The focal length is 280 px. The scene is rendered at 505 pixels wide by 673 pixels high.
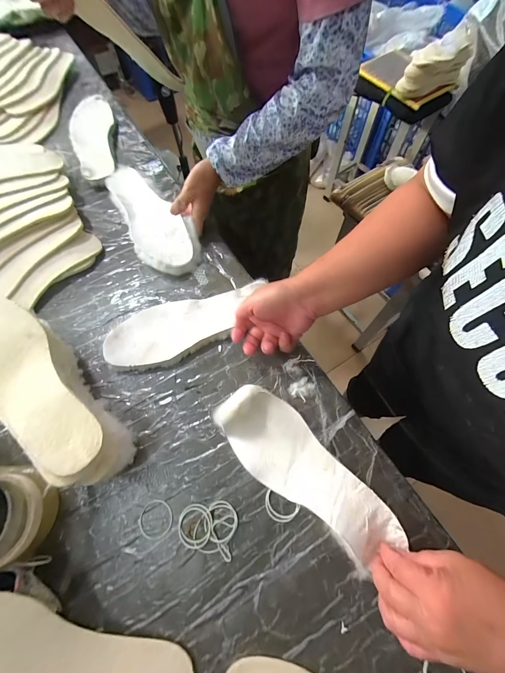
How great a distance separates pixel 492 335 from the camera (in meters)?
0.203

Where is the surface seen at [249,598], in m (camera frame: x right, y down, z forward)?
(-0.003, 0.295, 0.317)

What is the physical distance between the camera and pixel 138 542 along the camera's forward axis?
34.0 centimetres

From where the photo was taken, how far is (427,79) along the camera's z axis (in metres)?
0.975

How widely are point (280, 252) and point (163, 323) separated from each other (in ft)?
1.493

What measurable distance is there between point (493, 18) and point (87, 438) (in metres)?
1.781

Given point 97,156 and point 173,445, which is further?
point 97,156

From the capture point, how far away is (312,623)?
30.7 centimetres

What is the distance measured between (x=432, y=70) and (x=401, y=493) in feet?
4.320

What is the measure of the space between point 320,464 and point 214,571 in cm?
17.5

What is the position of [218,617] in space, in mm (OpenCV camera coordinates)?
(-37, 313, 313)

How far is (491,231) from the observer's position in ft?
0.676

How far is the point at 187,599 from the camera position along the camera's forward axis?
12.50 inches

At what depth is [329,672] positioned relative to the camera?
0.291 meters

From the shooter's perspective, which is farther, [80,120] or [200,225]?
[80,120]

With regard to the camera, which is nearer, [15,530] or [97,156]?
[15,530]

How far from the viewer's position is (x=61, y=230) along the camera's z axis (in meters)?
0.493

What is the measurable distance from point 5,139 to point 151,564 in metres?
0.867

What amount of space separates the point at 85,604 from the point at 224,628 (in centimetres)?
15.8

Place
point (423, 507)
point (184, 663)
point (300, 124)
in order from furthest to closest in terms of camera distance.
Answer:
point (300, 124) > point (423, 507) > point (184, 663)

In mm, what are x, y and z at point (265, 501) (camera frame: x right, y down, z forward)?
(17, 206, 353)

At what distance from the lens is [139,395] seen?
40.8 centimetres

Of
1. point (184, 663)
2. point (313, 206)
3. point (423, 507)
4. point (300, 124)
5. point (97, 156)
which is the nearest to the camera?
point (184, 663)
